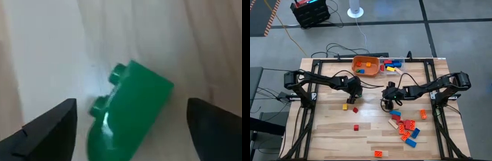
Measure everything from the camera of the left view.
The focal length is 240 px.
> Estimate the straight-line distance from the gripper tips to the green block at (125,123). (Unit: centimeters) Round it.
1 cm
